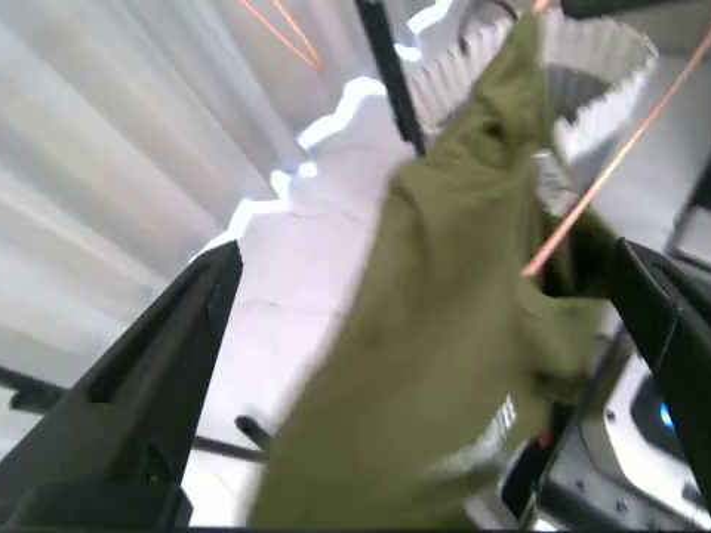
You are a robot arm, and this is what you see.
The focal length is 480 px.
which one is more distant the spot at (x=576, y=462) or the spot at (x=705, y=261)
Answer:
the spot at (x=705, y=261)
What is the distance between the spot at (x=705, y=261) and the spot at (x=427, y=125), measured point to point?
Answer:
80.7cm
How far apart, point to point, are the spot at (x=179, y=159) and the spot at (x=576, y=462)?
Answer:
131.2cm
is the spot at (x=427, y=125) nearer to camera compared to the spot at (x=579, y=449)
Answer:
nope
